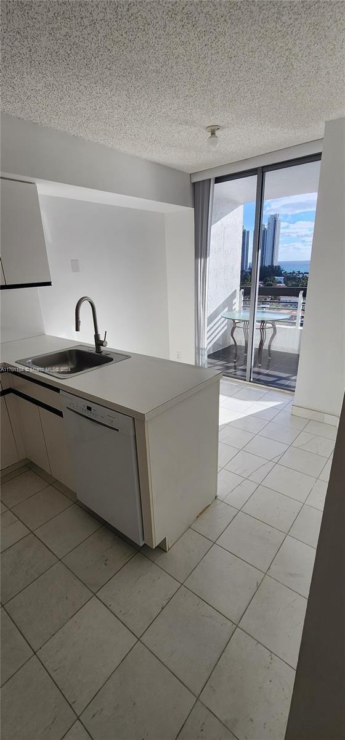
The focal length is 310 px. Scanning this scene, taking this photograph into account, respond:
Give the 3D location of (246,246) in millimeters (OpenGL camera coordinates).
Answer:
(855, 1435, -3609)

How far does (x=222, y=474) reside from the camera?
238 centimetres

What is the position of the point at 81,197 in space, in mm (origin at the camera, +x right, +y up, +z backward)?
(-818, 1556, -2799)

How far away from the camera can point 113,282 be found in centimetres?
340

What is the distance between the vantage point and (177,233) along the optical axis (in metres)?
3.95

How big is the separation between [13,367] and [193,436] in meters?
1.29

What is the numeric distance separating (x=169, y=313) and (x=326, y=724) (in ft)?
13.6

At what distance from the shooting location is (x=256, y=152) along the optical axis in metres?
3.00

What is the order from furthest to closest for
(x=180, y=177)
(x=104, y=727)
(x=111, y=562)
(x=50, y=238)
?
1. (x=180, y=177)
2. (x=50, y=238)
3. (x=111, y=562)
4. (x=104, y=727)

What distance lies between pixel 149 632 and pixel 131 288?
3.12m

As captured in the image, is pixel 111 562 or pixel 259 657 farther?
pixel 111 562

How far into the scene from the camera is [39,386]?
1.93 m

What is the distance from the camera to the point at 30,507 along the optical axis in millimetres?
2115

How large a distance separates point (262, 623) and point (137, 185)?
336 cm

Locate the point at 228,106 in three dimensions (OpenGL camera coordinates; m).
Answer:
(0.37, 1.71, -2.02)

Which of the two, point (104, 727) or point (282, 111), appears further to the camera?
point (282, 111)

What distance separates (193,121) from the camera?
2227 millimetres

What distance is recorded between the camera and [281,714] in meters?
1.11

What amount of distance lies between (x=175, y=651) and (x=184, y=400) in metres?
1.06

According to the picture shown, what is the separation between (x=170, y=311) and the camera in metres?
4.32

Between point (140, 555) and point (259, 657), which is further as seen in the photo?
point (140, 555)

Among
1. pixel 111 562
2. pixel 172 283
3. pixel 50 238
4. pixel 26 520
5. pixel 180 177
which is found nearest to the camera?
pixel 111 562

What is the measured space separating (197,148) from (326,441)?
2860 millimetres
